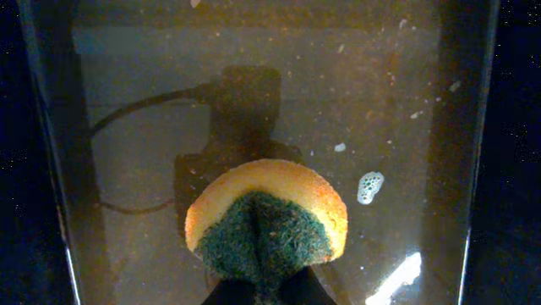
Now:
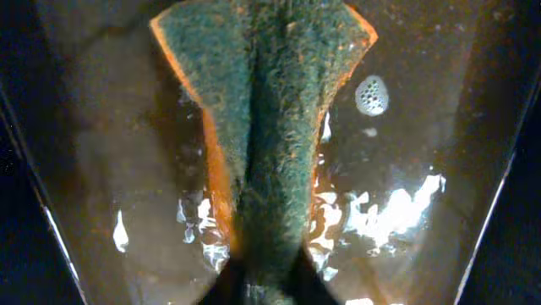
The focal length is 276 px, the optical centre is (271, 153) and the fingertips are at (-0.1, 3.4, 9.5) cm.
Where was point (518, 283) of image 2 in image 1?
out of view
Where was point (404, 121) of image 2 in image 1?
[391, 205]
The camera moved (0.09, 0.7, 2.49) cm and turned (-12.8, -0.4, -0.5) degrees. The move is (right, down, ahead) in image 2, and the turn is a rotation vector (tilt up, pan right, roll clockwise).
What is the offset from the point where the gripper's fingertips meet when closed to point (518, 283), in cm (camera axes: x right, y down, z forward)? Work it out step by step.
In image 1: out of view, so can't triangulate
Estimated depth ≈ 10.9 cm
Right of the camera ≈ 9.9 cm
Down from the camera ≈ 5.2 cm
Offset = (right, down, depth) - fingertips = (9.9, 5.2, 10.9) - (-0.1, 3.4, 9.5) = (10.0, 1.8, 1.4) cm
Would closing now pinch that exact spot? no
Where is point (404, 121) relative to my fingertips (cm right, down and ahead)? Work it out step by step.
In image 1: (391, 205)
Lens distortion: small
With the camera's turn undone = (391, 205) rotated by (12.8, 0.4, 0.5) degrees = (391, 144)
Shift in y = 144 - 121 = 23 px
Pixels from centre = 144 - 153 = -9 px
Depth = (focal length · move down - pixels from centre · move ahead) / shift = (276 · 0.7 - (-9) · 2.49) / 23 = (193.2 - (-22.41)) / 23 = 215.61 / 23 = 9.4 cm
Right of the camera = (x - centre x) · depth / focal length = (404 - 271) · 9.4 / 276 = 4.5 cm
Down from the camera = (y - centre y) · depth / focal length = (121 - 153) · 9.4 / 276 = -1.1 cm
Offset = (right, down, depth) - fingertips = (4.5, -1.1, 9.4) - (-0.1, 3.4, 9.5) = (4.6, -4.5, -0.1) cm
Would closing now pinch that exact spot? no
